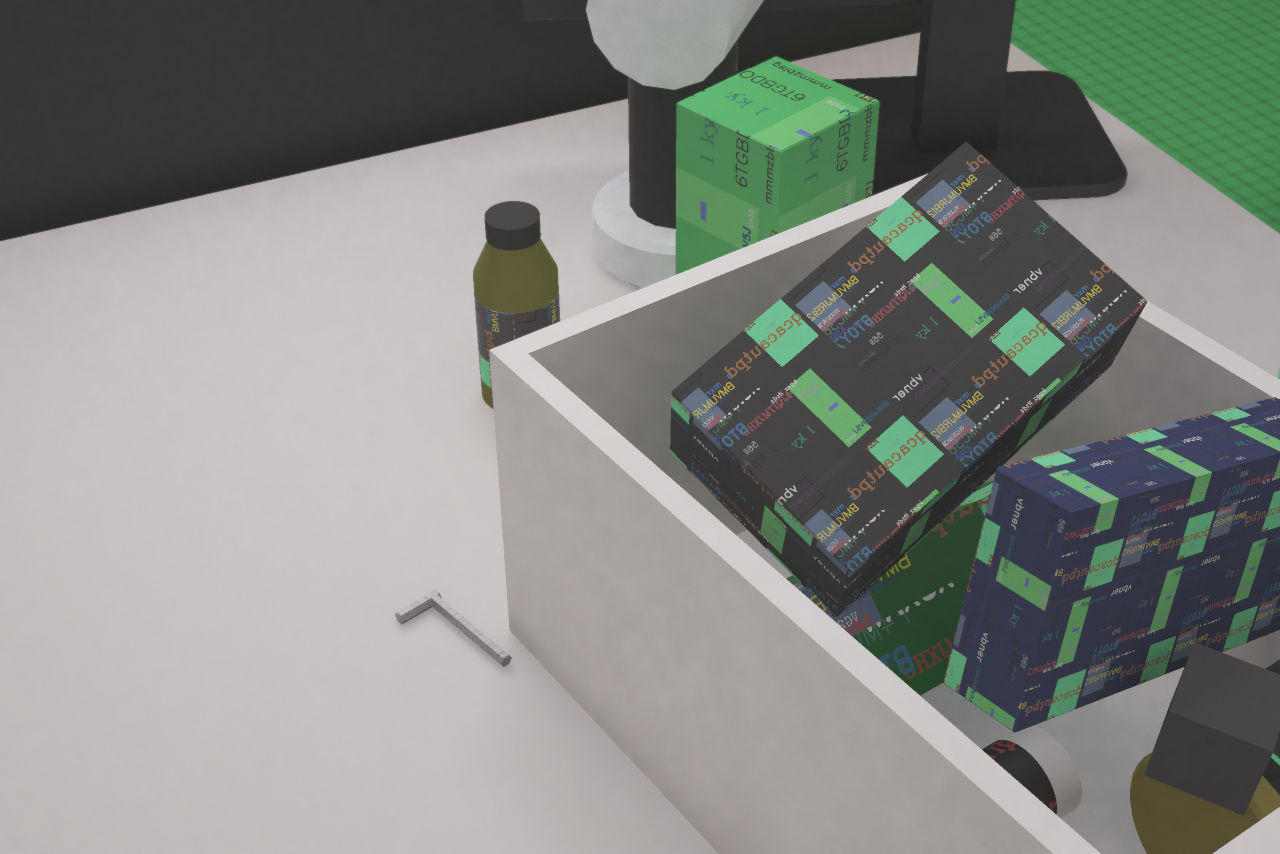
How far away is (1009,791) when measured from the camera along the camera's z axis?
59.5 cm

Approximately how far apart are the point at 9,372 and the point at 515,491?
0.403 meters

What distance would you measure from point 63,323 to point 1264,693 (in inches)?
29.30

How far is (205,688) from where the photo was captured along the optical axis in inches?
34.16

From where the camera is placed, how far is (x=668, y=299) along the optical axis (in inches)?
32.51

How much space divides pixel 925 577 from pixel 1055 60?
2.136 metres

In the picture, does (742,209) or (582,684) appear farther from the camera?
(742,209)

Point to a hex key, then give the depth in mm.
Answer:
(456,621), 895 mm

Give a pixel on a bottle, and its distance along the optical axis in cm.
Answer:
(512, 282), 98.2 cm

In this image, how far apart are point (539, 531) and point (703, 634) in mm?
126

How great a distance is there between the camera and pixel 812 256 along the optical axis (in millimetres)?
870

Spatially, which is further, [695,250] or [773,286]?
[695,250]

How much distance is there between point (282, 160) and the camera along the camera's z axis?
4.147 ft

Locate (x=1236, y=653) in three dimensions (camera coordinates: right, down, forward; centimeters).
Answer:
(27.5, 10.4, 83.8)

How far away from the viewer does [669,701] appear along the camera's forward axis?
0.772 m

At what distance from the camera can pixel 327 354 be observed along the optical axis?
1.083 metres

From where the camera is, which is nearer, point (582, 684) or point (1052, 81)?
point (582, 684)

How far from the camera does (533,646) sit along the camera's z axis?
879mm

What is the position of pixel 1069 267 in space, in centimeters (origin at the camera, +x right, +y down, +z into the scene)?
(17.6, -6.6, 74.7)
